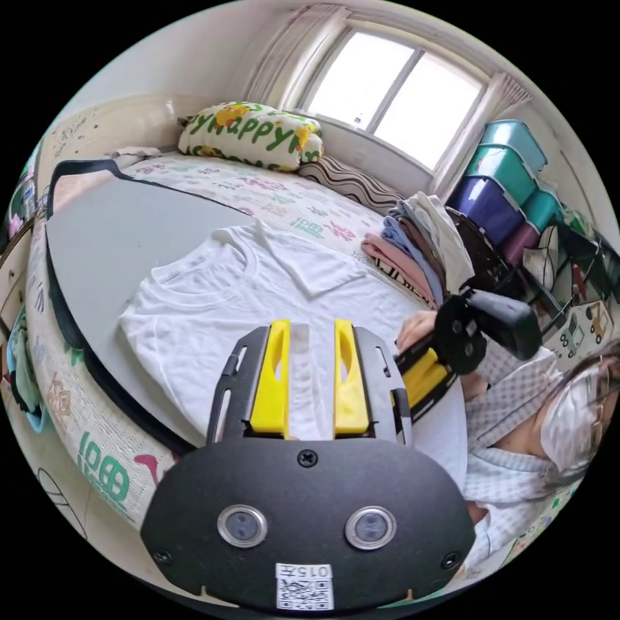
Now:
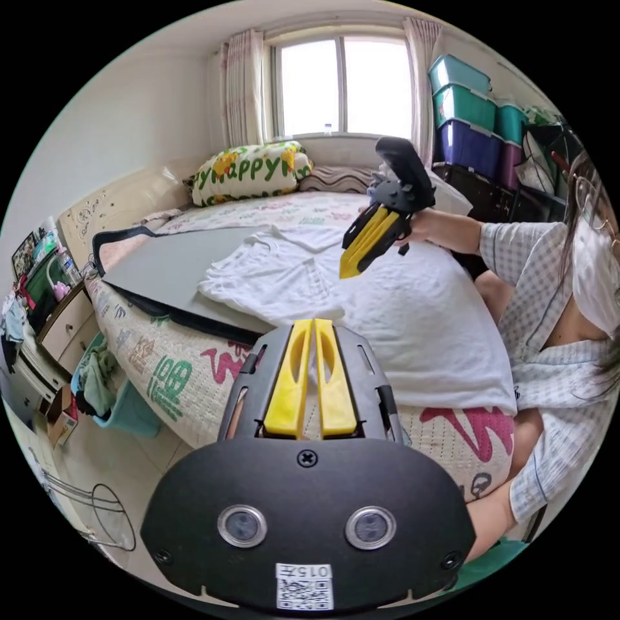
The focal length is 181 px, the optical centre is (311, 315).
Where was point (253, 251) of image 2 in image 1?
[220, 260]
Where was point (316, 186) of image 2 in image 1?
[318, 176]
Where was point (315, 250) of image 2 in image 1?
[309, 294]
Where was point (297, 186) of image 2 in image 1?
[297, 168]
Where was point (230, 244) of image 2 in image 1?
[192, 233]
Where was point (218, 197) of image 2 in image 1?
[207, 149]
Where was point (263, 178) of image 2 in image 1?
[264, 146]
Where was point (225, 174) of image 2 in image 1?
[225, 126]
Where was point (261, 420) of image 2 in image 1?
on the gripper
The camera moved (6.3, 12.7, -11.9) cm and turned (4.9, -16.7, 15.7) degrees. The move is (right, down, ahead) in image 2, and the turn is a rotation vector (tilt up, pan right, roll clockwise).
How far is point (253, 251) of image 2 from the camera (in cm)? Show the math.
Same point in image 1: (220, 260)
Lens distortion: too large to triangulate
Depth by eye ~ 41.9 cm
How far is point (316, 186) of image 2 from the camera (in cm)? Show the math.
Same point in image 1: (318, 176)
Lens distortion: too large to triangulate
Depth by eye ~ 117.1 cm
